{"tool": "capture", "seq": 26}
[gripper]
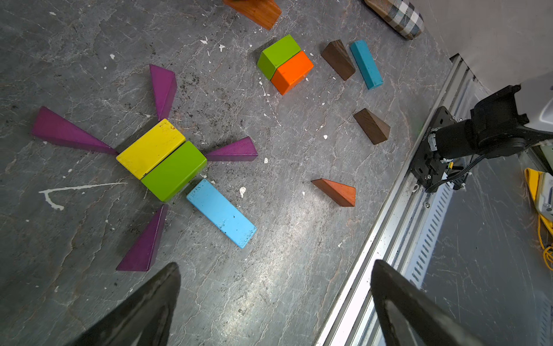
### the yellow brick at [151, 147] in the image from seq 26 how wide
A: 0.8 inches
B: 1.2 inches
B

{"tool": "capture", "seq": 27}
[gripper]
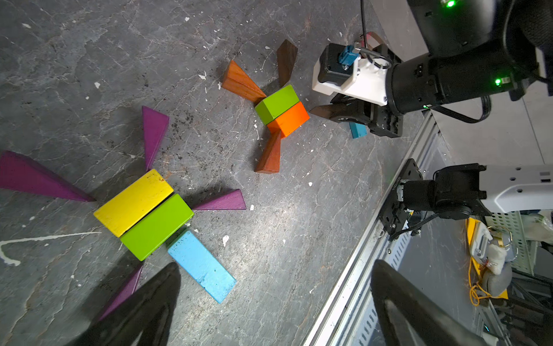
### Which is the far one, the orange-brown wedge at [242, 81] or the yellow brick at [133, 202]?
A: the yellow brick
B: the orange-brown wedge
B

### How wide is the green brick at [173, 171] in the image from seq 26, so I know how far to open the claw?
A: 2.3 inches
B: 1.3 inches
B

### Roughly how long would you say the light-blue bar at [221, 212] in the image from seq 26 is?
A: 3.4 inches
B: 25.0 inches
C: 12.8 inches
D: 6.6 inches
A

